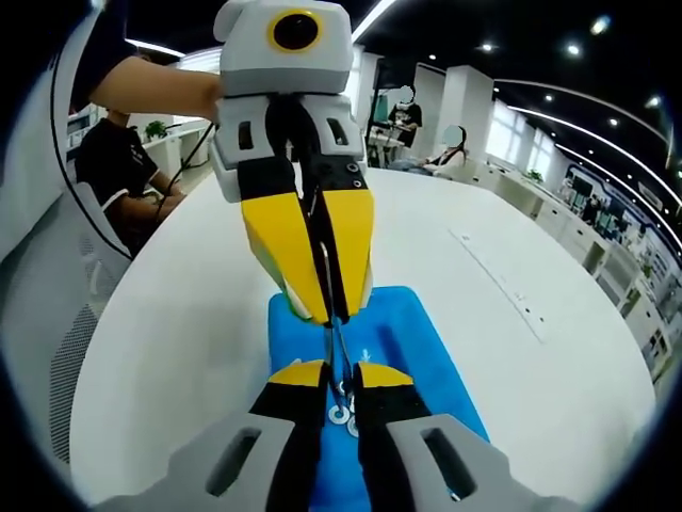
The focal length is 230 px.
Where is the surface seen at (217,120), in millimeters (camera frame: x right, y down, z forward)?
(-67, -76, 90)

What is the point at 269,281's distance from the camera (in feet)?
0.829

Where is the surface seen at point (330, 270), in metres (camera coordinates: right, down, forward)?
(-0.005, 0.003, 0.082)

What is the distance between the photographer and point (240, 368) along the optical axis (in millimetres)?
163

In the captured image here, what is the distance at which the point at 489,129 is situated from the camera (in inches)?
136.95

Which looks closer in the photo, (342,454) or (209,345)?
(342,454)

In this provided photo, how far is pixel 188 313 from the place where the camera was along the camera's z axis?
7.63 inches

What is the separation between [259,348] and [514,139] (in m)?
6.168

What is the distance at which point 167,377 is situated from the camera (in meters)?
0.134

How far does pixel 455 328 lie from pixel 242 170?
25.2cm

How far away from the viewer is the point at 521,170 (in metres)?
3.999

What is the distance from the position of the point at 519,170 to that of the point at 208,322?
20.756ft

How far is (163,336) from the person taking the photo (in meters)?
0.163

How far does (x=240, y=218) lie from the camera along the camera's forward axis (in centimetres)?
36.6

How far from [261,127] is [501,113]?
18.995ft

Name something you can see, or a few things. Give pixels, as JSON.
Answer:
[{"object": "tweezers", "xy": [334, 347]}]

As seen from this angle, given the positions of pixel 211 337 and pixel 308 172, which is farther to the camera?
pixel 211 337
